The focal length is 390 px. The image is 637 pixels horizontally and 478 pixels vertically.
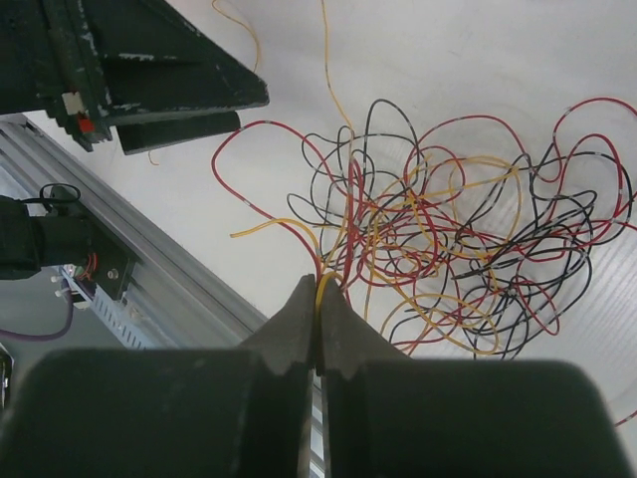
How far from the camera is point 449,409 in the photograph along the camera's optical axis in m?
0.031

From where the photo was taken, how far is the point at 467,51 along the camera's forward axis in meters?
0.288

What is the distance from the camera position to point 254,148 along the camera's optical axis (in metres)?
0.382

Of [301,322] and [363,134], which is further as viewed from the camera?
[363,134]

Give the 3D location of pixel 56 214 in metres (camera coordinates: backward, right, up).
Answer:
(-0.528, -0.370, 0.033)

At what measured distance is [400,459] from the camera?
29mm

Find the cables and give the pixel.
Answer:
(448, 249)

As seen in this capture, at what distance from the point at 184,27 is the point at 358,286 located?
0.229 meters

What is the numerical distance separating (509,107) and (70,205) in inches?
21.29

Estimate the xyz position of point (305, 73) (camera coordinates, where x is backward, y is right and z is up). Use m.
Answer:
(-0.352, -0.017, 0.150)

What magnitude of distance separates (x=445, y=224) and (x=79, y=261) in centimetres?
45.8

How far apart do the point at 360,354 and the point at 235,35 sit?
39.6 cm

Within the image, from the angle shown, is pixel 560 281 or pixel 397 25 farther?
pixel 397 25

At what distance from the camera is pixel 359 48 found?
0.327m

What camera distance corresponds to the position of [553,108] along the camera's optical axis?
0.866 ft

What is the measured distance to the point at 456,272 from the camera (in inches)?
11.72

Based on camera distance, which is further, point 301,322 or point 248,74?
point 248,74

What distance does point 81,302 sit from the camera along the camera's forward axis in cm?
54.6
